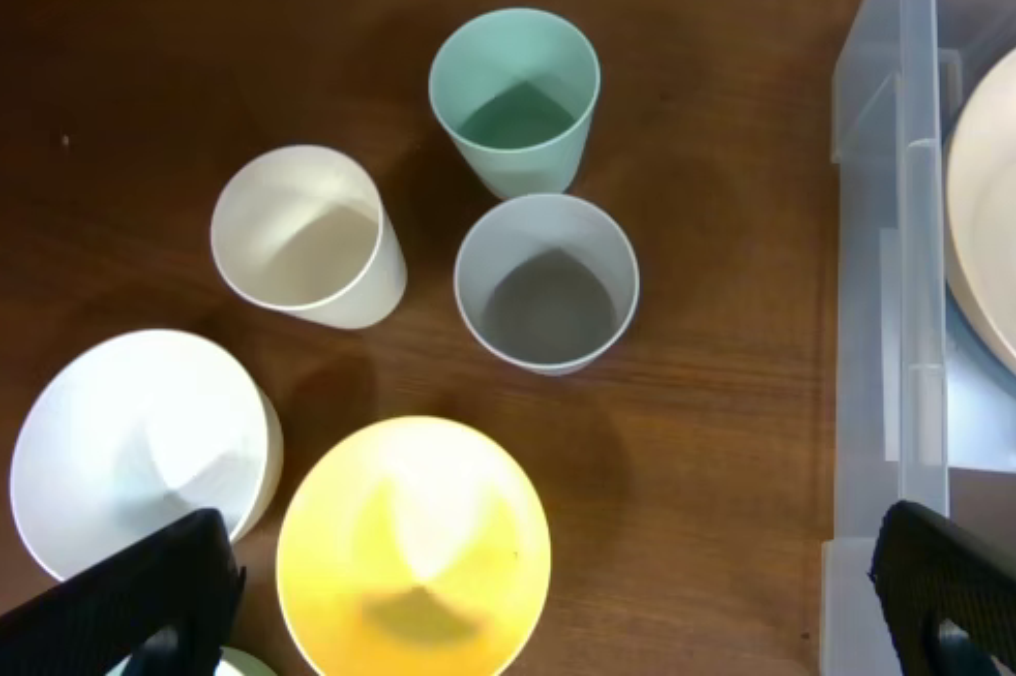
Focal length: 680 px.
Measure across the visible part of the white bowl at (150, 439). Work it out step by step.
True size ≈ 12.1 cm
Edge pixels: (10, 476), (274, 414)
Size in the image = sqrt((274 - 10)^2 + (476 - 414)^2) = 271 px
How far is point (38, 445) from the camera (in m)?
0.312
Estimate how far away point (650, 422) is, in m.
0.348
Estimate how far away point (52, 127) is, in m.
0.411
